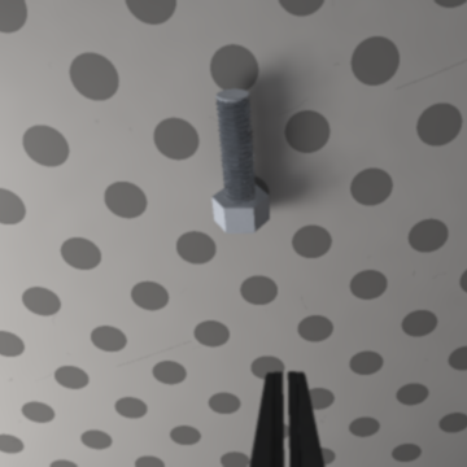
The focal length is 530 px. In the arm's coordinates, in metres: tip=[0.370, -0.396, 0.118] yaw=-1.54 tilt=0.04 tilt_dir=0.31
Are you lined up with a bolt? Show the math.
Bolt: at (236, 148)
Spot straight below the gripper: (285, 137)
Offset right in the image ≈ -0.023 m
Offset up in the image ≈ 0.003 m
Image right, in the arm's axes = (cos(yaw), sin(yaw)) = (cos(-1.54), sin(-1.54)) = (0.031, -1.000)
Image up, in the arm's axes = (-sin(yaw), cos(yaw)) = (1.000, 0.031)
Move = offset right × image right + offset up × image up = -0.023 × (0.031, -1.000) + 0.003 × (1.000, 0.031) = (0.002, 0.023) m
Goal = tip + move = (0.370, -0.396) + (0.002, 0.023) = (0.372, -0.373) m
Length of the move = √(0.002² + 0.023²) = 0.023 m
Lined up (within 0.02 m)? 0.023 ≥ 0.02, so no
